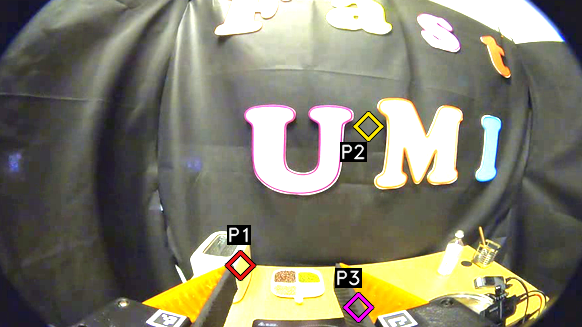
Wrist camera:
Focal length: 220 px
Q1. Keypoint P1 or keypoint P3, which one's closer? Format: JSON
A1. {"answer": "keypoint P3"}

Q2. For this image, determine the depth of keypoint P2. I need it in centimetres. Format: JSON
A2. {"answer_cm": 57.4}

